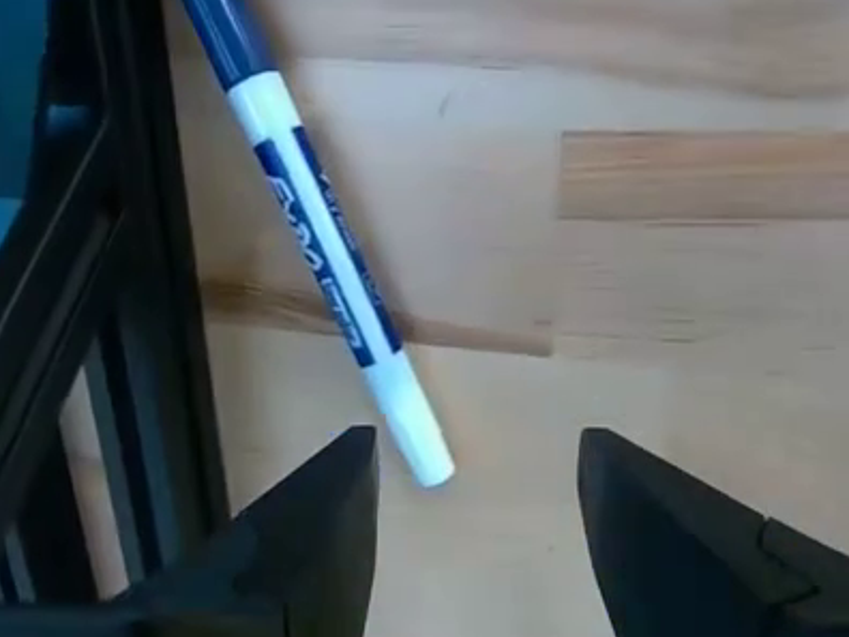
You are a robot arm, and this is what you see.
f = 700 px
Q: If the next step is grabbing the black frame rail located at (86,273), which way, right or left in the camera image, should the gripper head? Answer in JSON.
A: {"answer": "left"}
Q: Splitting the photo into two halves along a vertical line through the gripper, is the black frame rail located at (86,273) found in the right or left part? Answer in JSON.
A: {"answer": "left"}
